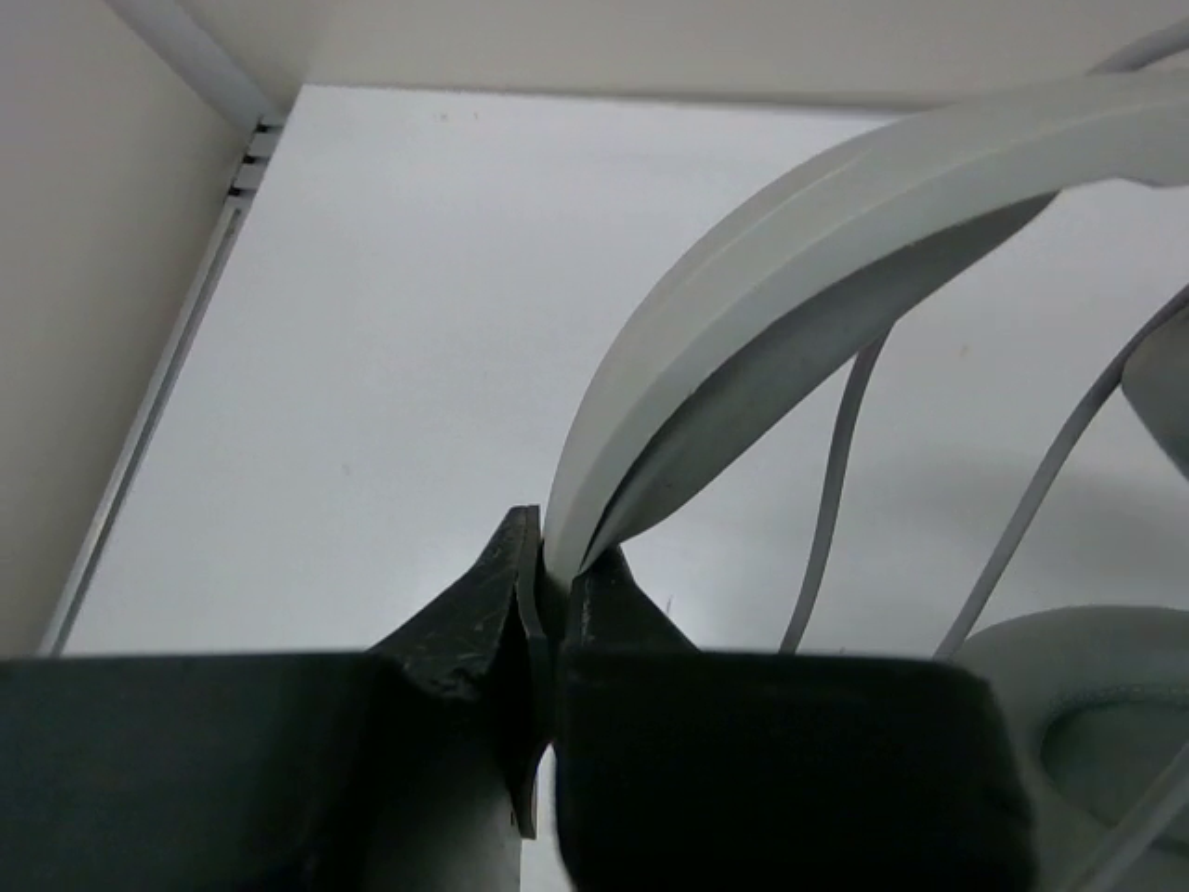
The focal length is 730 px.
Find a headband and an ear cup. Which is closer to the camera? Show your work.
Headband: pixel (836, 223), depth ≈ 9.0 cm
Ear cup: pixel (1097, 697), depth ≈ 15.8 cm
Depths: 9.0 < 15.8
Answer: headband
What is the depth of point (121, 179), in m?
0.503
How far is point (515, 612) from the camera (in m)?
0.095
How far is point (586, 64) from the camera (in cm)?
46.4
